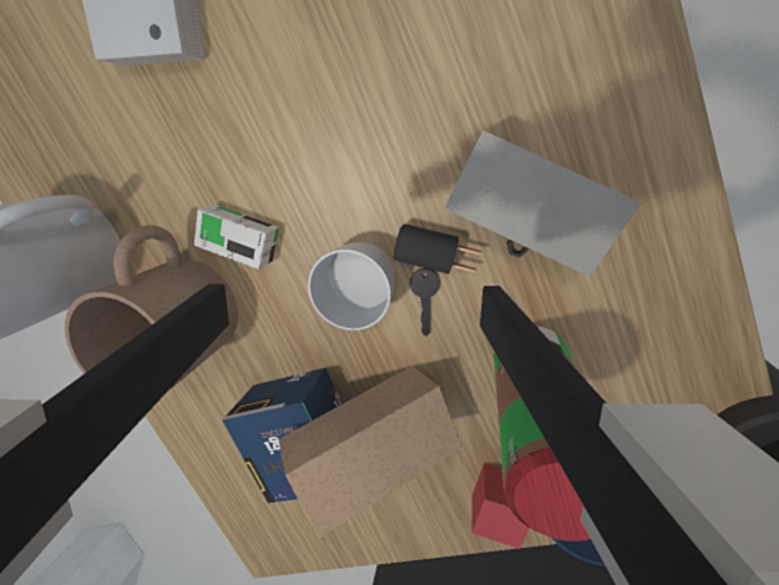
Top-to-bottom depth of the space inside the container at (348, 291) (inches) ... 1.2
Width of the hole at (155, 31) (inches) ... 0.3
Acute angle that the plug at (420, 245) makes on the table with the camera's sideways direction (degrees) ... 12
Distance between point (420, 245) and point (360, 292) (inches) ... 2.6
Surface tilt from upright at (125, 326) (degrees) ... 0
